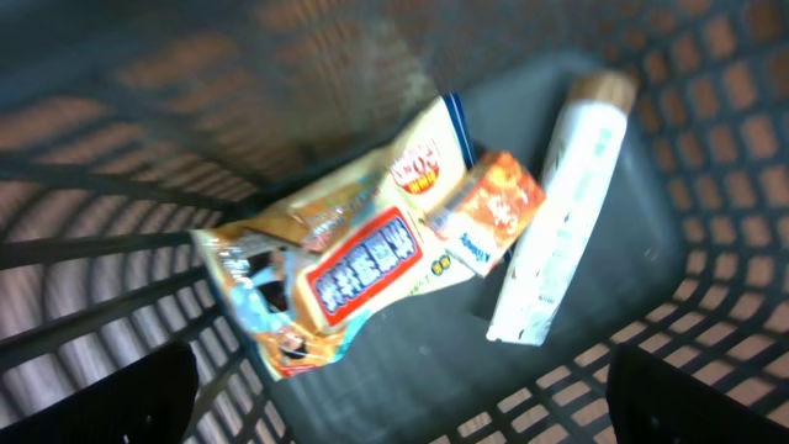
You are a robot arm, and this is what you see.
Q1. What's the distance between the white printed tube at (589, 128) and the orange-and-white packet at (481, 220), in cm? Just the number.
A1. 11.1

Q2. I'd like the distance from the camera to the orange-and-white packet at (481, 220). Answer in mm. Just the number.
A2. 268

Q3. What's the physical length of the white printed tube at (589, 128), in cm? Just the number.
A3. 21.6

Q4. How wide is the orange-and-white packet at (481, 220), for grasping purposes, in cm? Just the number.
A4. 5.4

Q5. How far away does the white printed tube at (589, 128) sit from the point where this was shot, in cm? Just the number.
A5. 29.2

